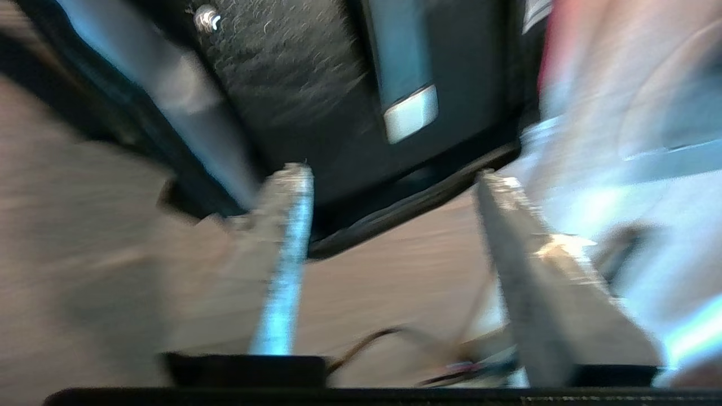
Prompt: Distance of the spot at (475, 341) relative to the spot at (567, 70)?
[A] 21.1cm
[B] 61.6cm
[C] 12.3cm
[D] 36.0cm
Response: B

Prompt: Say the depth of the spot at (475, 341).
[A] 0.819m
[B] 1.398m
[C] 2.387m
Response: A

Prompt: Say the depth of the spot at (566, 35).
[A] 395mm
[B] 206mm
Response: A

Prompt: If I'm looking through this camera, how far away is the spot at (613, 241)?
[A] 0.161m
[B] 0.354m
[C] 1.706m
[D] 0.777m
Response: D

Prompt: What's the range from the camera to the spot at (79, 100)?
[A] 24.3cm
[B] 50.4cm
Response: A

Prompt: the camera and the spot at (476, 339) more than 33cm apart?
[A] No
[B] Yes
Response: B

